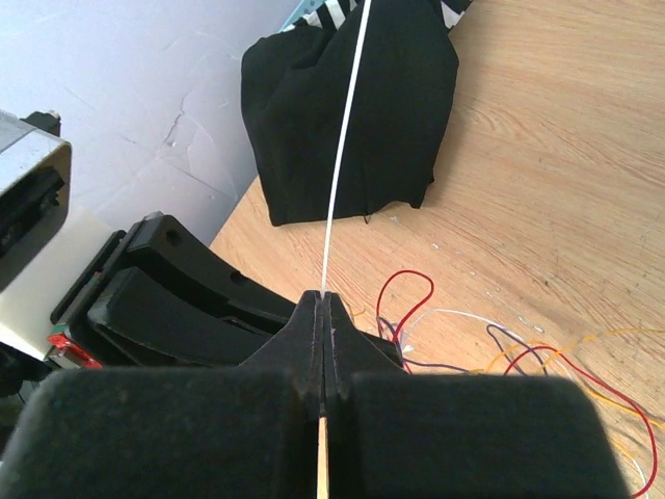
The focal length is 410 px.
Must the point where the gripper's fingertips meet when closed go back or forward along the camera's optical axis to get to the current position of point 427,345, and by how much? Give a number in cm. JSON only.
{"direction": "forward", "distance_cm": 25.8}

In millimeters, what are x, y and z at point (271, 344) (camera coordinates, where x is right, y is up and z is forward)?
(-14, -21, 93)

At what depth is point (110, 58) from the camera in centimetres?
53.3

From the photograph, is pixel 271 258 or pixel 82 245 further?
pixel 271 258

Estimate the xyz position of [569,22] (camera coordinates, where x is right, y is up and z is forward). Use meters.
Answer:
(0.249, 0.243, 0.427)

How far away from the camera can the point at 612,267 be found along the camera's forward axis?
1.090ft

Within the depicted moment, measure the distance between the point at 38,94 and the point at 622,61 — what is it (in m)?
0.656

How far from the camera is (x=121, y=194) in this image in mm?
626

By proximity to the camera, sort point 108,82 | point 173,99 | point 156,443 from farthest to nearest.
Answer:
point 173,99
point 108,82
point 156,443

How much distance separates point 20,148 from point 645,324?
1.279ft

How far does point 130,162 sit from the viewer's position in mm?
611

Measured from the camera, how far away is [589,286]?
338mm

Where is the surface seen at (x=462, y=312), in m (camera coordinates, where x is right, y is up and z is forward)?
(0.124, -0.059, 0.396)

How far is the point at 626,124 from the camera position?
1.186 feet

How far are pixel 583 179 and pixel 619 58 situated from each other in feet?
0.415

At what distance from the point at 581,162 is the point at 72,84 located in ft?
1.976

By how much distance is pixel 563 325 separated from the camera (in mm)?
340

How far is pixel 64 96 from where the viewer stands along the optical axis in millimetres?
523

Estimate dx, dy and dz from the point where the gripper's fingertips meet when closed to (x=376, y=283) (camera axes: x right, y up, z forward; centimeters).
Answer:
(5.4, -1.8, 32.0)

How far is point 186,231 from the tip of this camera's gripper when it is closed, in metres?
0.068

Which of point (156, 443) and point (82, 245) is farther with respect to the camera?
point (82, 245)

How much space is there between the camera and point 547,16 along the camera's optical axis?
44.7 cm

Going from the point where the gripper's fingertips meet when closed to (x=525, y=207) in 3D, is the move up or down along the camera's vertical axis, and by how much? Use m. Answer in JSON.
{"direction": "up", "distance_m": 0.061}

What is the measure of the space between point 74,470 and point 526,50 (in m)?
0.536

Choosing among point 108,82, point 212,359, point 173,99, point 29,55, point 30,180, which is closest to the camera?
point 30,180

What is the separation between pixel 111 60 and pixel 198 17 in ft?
0.442

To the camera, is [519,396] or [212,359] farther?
[212,359]
